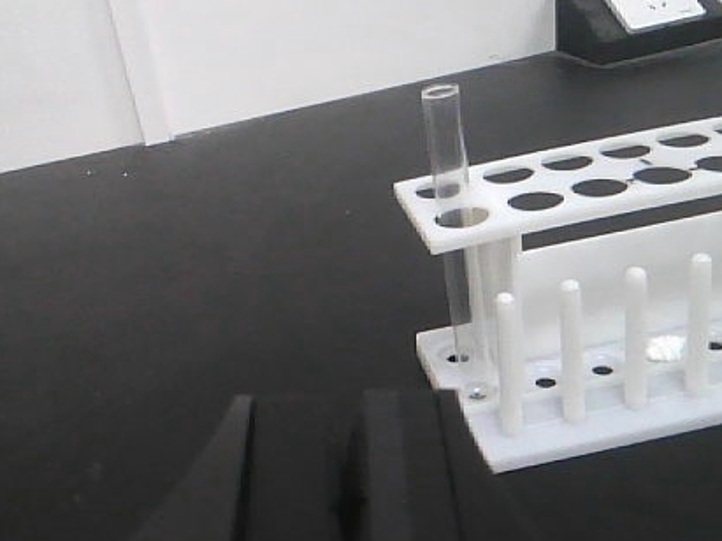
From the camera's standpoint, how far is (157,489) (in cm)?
37.6

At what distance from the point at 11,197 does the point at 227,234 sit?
0.777 feet

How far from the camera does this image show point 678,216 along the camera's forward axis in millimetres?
547

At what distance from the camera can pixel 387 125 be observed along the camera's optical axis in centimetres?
78.2

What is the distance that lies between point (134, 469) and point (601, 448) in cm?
20.3

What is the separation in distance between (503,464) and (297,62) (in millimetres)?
578

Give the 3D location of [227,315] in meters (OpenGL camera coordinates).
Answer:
(-0.077, -0.026, -0.504)

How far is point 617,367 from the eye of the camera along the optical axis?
0.396 m

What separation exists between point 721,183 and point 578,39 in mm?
561

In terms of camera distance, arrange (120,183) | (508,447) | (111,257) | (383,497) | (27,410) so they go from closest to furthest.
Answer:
(383,497) → (508,447) → (27,410) → (111,257) → (120,183)

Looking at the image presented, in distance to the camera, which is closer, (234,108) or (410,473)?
(410,473)

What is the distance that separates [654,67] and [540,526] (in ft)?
2.024

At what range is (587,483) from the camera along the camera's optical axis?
347 mm

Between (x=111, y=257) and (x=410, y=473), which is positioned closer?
(x=410, y=473)

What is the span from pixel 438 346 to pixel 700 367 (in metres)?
0.121

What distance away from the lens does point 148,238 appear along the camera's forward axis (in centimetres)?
62.0

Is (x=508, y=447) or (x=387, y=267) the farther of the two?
(x=387, y=267)

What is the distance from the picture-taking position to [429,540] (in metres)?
0.086

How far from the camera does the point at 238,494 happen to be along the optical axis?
0.092 m

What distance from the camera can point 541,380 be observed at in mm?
394

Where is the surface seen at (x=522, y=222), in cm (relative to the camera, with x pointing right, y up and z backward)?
(6.6, 2.0, -35.3)

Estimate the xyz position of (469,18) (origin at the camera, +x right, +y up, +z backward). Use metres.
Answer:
(0.112, 0.259, -0.887)

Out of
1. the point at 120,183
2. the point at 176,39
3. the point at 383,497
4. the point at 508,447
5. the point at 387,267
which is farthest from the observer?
the point at 176,39
